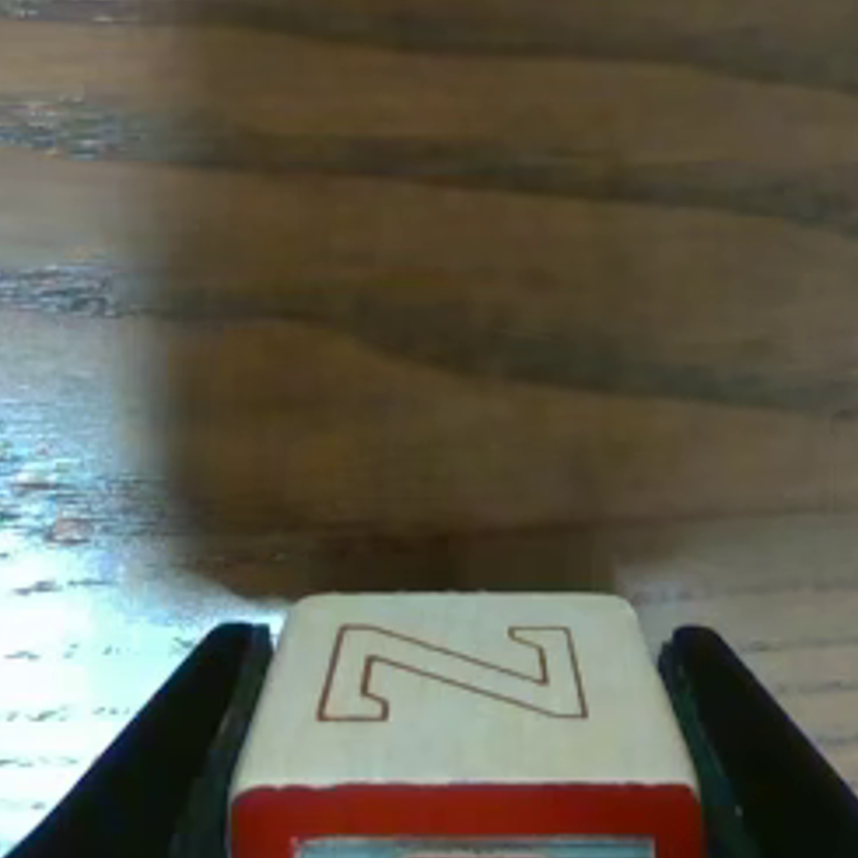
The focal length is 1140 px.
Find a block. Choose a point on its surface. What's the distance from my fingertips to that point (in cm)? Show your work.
Where the fingertips would meet: pixel (445, 690), depth ~ 9.5 cm
Block: pixel (467, 782), depth ~ 7.1 cm
Ahead = object depth - fingertip depth = 7.1 - 9.5 = -2.4 cm
Right of the fingertips ~ 0.2 cm
Down from the fingertips ~ -0.3 cm
Distance = sqrt(ahead**2 + right**2 + down**2) = sqrt((-2.4)**2 + 0.2**2 + (-0.3)**2) = 2.4 cm
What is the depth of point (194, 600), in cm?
10.7
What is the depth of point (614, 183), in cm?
10.2
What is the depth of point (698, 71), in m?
0.100
